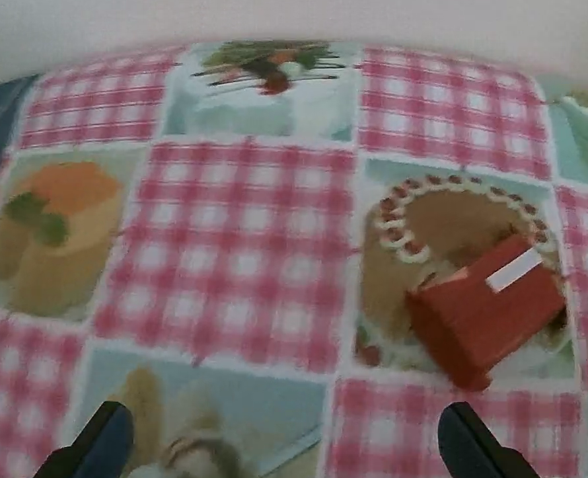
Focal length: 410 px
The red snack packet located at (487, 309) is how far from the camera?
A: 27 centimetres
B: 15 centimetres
B: 15 centimetres
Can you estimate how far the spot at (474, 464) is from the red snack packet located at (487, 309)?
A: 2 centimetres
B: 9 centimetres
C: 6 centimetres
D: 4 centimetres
B: 9 centimetres
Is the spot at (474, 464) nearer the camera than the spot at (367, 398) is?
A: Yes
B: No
A: Yes
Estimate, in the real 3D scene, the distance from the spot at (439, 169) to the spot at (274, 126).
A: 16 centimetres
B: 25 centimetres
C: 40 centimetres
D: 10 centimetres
D: 10 centimetres
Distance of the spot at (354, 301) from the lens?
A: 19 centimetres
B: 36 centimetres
A: 19 centimetres
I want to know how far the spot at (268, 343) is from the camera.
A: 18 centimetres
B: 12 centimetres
A: 18 centimetres
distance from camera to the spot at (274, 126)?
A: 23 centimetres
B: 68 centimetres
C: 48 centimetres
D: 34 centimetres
A: 23 centimetres
